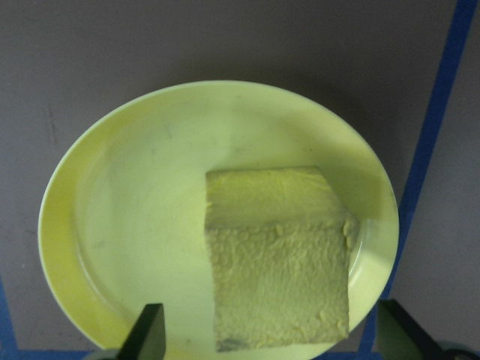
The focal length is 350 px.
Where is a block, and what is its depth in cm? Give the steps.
Pixel: (277, 277)
Opposite edges: (210, 262), (347, 254)
Apparent span = sqrt((347 - 210)**2 + (262 - 254)**2) = 137 px
True span ~ 5.2 cm
Depth = focal length * true span / apparent span = 350 * 5.2 / 137 = 13.3 cm
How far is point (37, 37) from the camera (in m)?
0.151
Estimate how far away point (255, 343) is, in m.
0.146
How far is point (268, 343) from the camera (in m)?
0.146
